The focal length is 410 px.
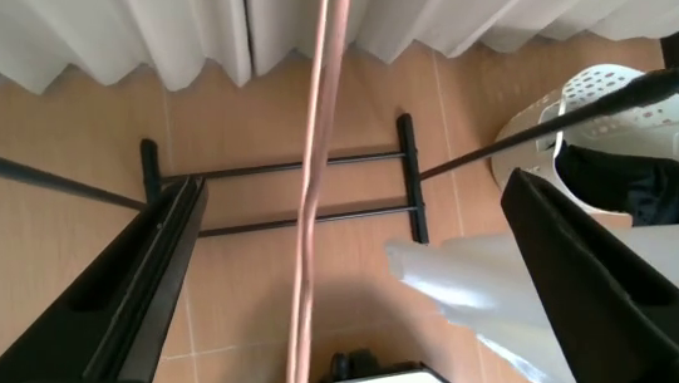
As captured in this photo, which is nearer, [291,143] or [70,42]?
[70,42]

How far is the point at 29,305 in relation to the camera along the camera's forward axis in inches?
40.39

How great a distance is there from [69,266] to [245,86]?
69.0 cm

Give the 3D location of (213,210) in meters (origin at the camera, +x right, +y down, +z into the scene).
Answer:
(-0.355, 0.053, 1.139)

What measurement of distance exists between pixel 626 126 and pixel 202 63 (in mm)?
1205

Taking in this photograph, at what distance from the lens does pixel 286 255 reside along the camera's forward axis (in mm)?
1162

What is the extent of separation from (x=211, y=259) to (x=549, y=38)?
1.283 m

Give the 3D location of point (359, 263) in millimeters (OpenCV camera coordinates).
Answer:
(56, 209, 1196)

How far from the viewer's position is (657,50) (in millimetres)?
1453

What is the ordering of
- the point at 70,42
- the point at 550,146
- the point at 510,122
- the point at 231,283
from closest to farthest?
1. the point at 70,42
2. the point at 550,146
3. the point at 231,283
4. the point at 510,122

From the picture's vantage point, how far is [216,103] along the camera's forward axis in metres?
1.174

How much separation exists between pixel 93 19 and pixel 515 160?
1.072 metres

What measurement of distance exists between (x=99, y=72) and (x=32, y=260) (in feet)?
1.733

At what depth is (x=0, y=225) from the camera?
1.039 m

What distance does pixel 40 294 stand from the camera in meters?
1.034

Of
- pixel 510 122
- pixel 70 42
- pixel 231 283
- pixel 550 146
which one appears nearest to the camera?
pixel 70 42

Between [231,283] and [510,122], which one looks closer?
[231,283]

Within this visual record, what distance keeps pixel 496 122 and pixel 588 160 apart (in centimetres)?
28.4

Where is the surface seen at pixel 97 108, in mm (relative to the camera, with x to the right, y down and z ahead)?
(-674, -230, 1115)

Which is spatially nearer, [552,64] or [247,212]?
[247,212]

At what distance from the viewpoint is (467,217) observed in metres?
1.269

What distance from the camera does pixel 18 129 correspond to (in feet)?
3.523

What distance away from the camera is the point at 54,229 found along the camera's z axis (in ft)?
3.479
